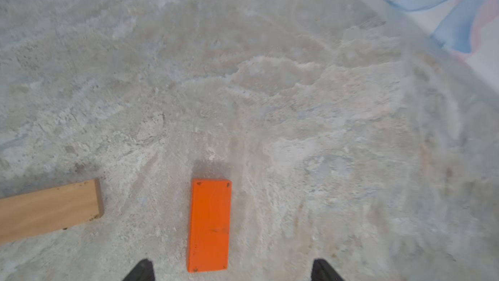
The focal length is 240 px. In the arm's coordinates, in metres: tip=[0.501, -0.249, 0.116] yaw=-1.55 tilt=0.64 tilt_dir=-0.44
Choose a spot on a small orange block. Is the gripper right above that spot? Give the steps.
Small orange block: pixel (210, 224)
Going straight down, the gripper lands at: (199, 218)
Offset right in the picture ≈ 0.008 m
Offset up in the picture ≈ -0.004 m
Picture right, in the arm's axes = (cos(yaw), sin(yaw)) = (cos(-1.55), sin(-1.55)) = (0.021, -1.000)
Picture up, in the arm's axes = (-sin(yaw), cos(yaw)) = (1.000, 0.021)
Move = offset right × picture right + offset up × picture up = 0.008 × (0.021, -1.000) + (-0.004) × (1.000, 0.021) = (-0.004, -0.008) m
Goal = tip + move = (0.501, -0.249) + (-0.004, -0.008) = (0.497, -0.257) m
Length of the move = √((-0.004)² + (-0.008)²) = 0.009 m
Lined up (within 0.02 m)? 0.009 < 0.02, so yes
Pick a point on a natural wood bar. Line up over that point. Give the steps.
Natural wood bar: pixel (24, 217)
Going straight down, the gripper lands at: (199, 218)
Offset right in the picture ≈ -0.104 m
Offset up in the picture ≈ 0.009 m
Picture right, in the arm's axes = (cos(yaw), sin(yaw)) = (cos(-1.55), sin(-1.55)) = (0.021, -1.000)
Picture up, in the arm's axes = (-sin(yaw), cos(yaw)) = (1.000, 0.021)
Move = offset right × picture right + offset up × picture up = -0.104 × (0.021, -1.000) + 0.009 × (1.000, 0.021) = (0.007, 0.104) m
Goal = tip + move = (0.501, -0.249) + (0.007, 0.104) = (0.508, -0.145) m
Length of the move = √(0.007² + 0.104²) = 0.104 m
Already lined up (within 0.02 m)? 0.104 ≥ 0.02, so no
